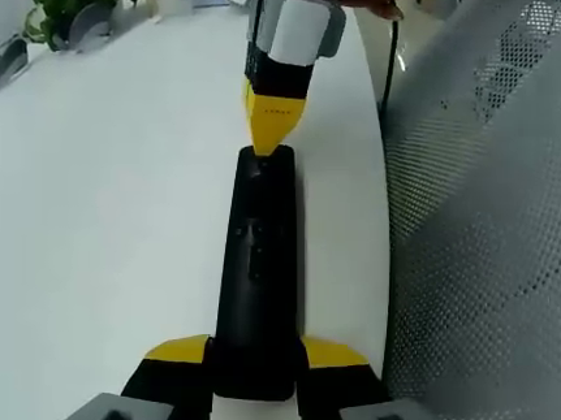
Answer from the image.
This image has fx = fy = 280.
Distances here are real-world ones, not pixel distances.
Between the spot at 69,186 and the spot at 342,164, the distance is 214 millimetres.
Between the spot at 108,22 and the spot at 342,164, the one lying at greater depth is the spot at 108,22.
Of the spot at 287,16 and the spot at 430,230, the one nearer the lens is the spot at 287,16.
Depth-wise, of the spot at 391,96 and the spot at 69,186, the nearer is the spot at 69,186.
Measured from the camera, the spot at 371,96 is 243 millimetres away.
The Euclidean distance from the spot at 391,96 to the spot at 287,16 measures 170 millimetres.
